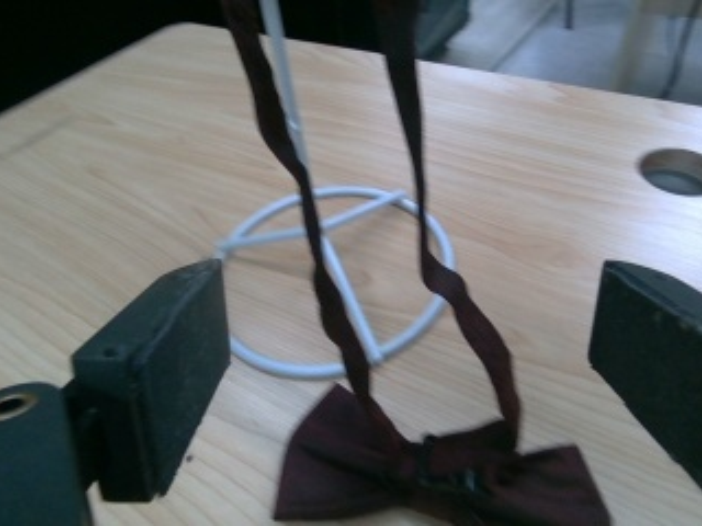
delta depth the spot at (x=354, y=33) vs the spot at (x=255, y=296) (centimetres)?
The depth gap between the spot at (x=255, y=296) and the farther spot at (x=354, y=33) is 116.8 centimetres.
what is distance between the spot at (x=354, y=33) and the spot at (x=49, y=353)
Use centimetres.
The estimated distance from the spot at (x=49, y=353) to the spot at (x=354, y=33) is 139.5 centimetres.
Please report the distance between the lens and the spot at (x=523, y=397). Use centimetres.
The spot at (x=523, y=397) is at a depth of 20.0 centimetres.
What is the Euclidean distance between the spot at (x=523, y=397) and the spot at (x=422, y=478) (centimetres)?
The direct distance between the spot at (x=523, y=397) and the spot at (x=422, y=478) works out to 6.3 centimetres.
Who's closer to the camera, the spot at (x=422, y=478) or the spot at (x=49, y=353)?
Between the spot at (x=422, y=478) and the spot at (x=49, y=353), the lens is nearest to the spot at (x=422, y=478).
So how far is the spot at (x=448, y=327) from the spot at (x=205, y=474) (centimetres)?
The direct distance between the spot at (x=448, y=327) and the spot at (x=205, y=474) works out to 12.4 centimetres.
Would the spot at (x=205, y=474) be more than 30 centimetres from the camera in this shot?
no
